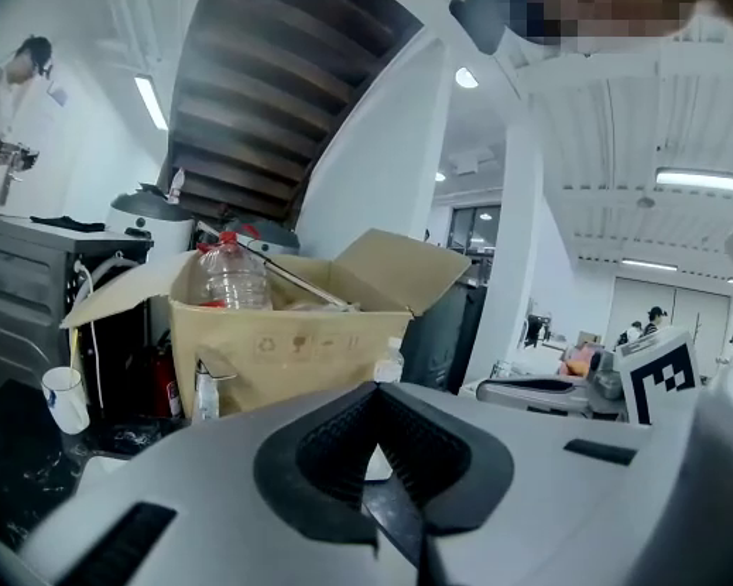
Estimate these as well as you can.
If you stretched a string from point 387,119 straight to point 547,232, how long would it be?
5.736 m.
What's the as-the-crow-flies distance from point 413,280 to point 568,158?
2.601 m.
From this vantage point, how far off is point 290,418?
0.075 m.
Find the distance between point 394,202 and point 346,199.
0.541 m.
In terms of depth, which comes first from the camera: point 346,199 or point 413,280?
Point 413,280.
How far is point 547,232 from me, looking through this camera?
4.394 m.
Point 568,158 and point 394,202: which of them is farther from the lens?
Point 568,158.
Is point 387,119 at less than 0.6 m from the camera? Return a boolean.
False
